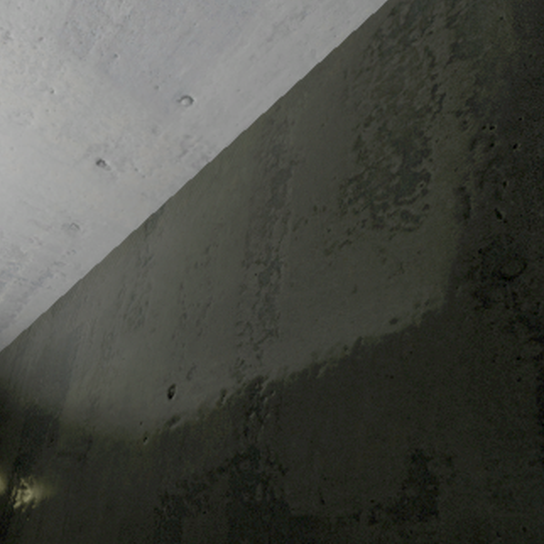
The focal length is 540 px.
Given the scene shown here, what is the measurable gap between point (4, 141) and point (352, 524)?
1.89m

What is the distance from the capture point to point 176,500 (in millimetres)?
1393

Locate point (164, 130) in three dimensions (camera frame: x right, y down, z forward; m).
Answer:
(-0.40, -0.50, 2.01)

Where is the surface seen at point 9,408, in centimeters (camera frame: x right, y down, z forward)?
(-164, 85, 309)

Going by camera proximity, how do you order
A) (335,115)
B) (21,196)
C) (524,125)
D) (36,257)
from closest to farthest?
(524,125) → (335,115) → (21,196) → (36,257)

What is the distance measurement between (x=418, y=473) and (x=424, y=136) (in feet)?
2.34

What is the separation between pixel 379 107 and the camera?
4.70 ft

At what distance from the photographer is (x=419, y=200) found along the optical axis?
3.92ft

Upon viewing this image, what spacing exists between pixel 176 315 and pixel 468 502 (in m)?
1.19

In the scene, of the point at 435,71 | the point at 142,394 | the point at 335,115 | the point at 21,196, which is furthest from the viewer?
the point at 21,196

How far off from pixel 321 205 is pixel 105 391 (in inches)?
46.2

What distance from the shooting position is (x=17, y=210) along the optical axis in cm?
242

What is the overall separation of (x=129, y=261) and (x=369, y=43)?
1.32 m

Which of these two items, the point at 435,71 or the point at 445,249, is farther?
the point at 435,71

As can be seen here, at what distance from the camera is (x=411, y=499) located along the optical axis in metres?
0.91

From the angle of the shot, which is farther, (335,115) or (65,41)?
(65,41)

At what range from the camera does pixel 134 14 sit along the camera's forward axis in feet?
5.38

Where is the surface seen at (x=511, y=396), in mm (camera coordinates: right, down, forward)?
(356, 195, 871)

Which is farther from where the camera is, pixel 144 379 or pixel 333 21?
pixel 144 379

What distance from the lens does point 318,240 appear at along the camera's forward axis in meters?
1.39

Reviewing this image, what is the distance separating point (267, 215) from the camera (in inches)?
64.1

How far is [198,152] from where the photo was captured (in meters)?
2.10

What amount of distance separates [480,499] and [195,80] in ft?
4.90
